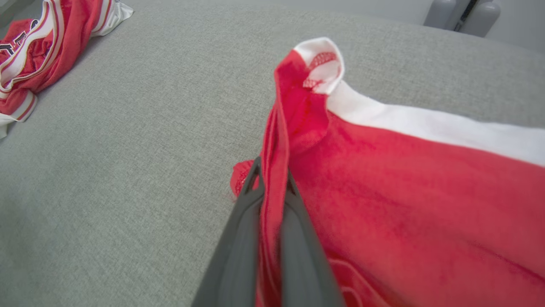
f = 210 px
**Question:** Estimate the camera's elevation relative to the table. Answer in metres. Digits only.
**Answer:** 0.140

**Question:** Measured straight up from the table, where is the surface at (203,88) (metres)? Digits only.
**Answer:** 0.000

